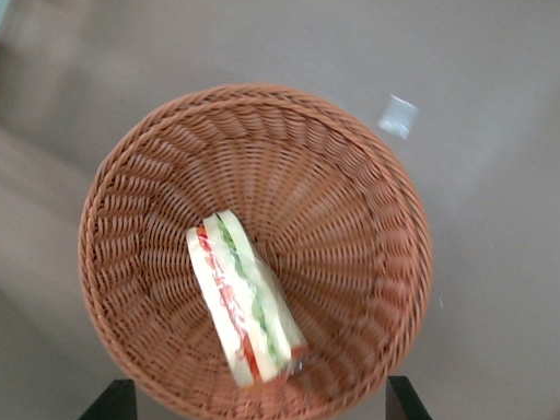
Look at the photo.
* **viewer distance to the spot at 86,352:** 43 centimetres
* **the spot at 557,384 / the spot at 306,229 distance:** 29 centimetres
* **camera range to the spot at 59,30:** 40 centimetres
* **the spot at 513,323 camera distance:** 39 centimetres
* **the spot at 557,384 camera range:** 40 centimetres
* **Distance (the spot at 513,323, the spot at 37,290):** 47 centimetres
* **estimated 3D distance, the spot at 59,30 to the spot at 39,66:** 4 centimetres
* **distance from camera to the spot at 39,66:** 40 centimetres
